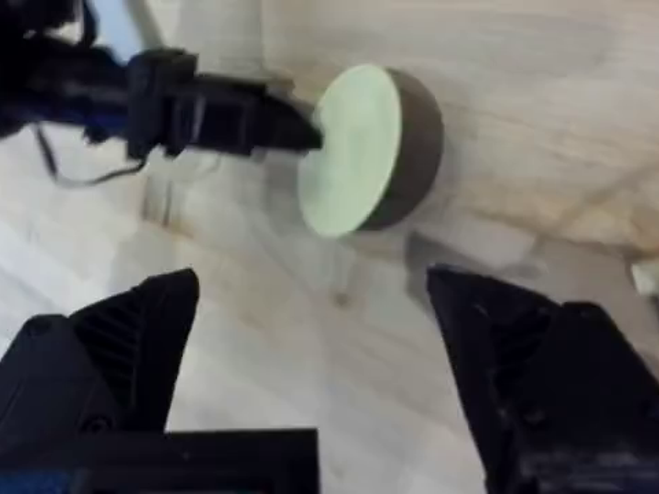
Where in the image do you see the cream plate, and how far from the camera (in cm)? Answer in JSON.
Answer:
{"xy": [353, 151], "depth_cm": 33.3}

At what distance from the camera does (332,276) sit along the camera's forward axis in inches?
14.86

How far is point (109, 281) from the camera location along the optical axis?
52.2 centimetres

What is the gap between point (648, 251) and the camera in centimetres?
27.4

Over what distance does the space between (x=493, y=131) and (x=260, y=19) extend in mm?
212

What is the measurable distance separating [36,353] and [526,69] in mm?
291

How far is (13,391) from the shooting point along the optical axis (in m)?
0.125

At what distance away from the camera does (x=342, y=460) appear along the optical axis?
1.252 feet

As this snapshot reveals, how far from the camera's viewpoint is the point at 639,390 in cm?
12.5

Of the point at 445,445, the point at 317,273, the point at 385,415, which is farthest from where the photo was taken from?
the point at 317,273

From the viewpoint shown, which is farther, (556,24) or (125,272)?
(125,272)

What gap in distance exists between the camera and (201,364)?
0.456 m

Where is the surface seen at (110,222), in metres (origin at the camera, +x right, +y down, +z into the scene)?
(-0.229, -0.025, 0.515)

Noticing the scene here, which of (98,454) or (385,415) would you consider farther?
(385,415)

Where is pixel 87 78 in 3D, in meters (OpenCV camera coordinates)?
(-0.157, -0.109, 0.318)

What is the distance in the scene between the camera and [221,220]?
0.433 meters

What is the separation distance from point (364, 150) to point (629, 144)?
0.147 metres

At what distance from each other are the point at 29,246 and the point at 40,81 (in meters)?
0.351
